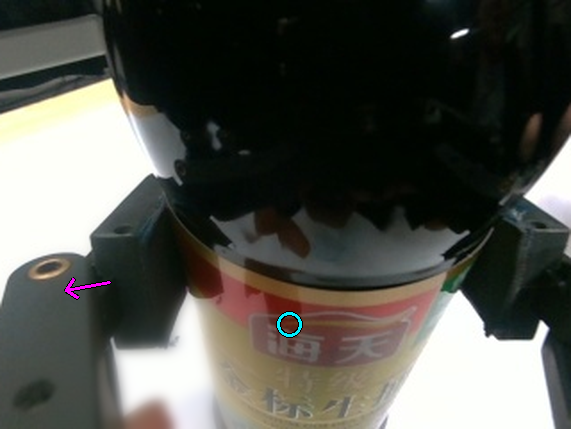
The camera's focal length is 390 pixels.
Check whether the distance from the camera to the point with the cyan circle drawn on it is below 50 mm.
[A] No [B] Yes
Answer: A
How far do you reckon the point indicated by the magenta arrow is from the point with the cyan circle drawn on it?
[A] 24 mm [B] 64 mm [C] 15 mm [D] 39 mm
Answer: D
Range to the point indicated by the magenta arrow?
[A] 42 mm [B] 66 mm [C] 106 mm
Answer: B
